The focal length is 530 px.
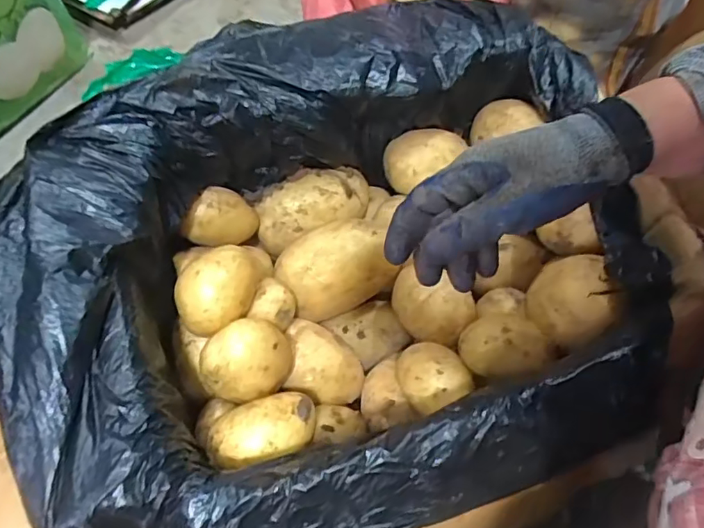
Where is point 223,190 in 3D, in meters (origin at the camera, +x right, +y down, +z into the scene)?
(-0.130, -0.074, 0.532)

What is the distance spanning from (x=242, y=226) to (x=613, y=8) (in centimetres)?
60.9

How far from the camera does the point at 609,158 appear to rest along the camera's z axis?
0.314 m

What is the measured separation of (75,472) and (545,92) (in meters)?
0.537

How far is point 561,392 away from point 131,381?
31.3 centimetres

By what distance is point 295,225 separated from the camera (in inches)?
22.68

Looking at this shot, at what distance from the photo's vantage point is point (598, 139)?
31.5 cm

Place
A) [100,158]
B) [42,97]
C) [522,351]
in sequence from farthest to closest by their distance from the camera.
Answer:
1. [42,97]
2. [522,351]
3. [100,158]

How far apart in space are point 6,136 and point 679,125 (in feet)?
3.269

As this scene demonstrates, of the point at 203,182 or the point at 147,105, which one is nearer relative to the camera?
the point at 147,105

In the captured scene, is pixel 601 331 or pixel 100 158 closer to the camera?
pixel 100 158

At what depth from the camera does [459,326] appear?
1.701ft

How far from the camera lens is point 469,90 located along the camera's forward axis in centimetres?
58.5

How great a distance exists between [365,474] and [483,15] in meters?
0.496

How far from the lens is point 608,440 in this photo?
1.433ft

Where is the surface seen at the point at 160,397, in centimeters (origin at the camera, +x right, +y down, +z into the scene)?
(-13.9, 9.7, 38.3)

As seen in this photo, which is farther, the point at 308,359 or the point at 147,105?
the point at 308,359

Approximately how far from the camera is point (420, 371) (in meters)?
0.484

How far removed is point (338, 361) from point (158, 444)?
21.3 cm

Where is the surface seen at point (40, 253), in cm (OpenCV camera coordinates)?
(-22.2, -0.7, 37.4)

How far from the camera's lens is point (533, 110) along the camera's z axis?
579mm

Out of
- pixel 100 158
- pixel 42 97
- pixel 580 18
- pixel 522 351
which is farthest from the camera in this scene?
pixel 42 97

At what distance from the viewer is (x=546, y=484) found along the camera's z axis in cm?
42.6
